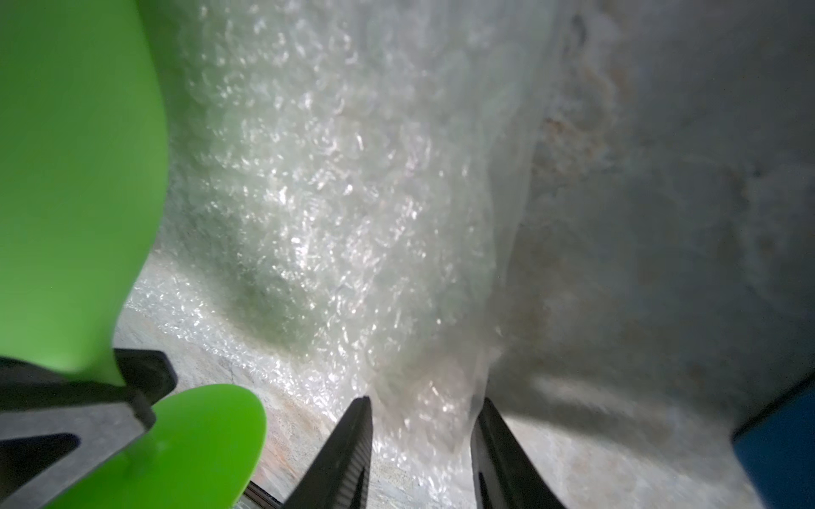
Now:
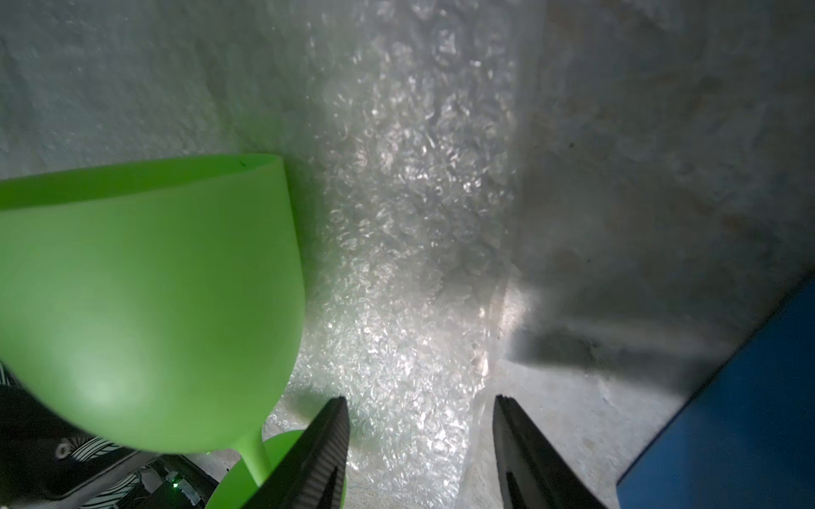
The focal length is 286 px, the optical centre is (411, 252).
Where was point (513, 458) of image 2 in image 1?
on the gripper
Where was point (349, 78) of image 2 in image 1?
out of view
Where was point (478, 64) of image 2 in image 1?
out of view
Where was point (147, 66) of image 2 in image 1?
out of view
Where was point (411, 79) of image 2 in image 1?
out of view
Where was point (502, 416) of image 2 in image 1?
on the gripper
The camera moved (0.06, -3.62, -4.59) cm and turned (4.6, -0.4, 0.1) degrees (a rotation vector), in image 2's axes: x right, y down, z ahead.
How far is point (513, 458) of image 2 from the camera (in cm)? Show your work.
Same point in image 1: it moves with the camera, so can't triangulate
Depth ≈ 7.1 cm
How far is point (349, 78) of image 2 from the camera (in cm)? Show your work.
Same point in image 1: out of view, so can't triangulate
Depth ≈ 9.6 cm
